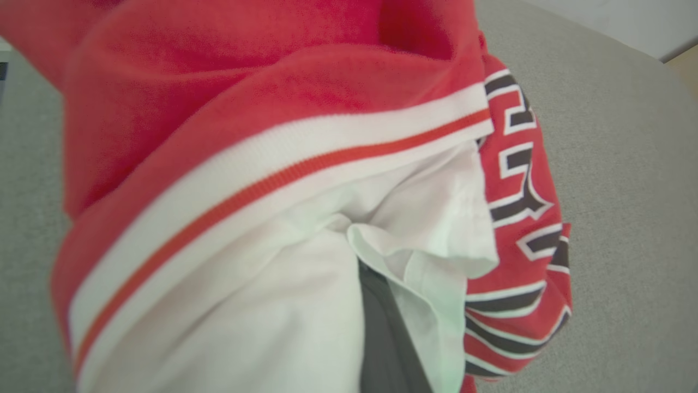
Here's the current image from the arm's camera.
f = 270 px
Query: Where along the depth axis is the point at (593, 22), counting from the camera? No need to be exact.
Result: 45 centimetres.
Query: what depth is the point at (588, 71) at
No need to be exact.
Result: 25 centimetres.
Query: Roughly how far is the point at (595, 22) from the point at (588, 71) in the actual scene? No need to be exact.
Result: 36 centimetres.
Query: Tell me the distance between the camera and the point at (595, 22). No need to be exact.
Result: 45 centimetres.
Query: What's the depth to the point at (635, 20)? No need to be exact.
Result: 46 centimetres.
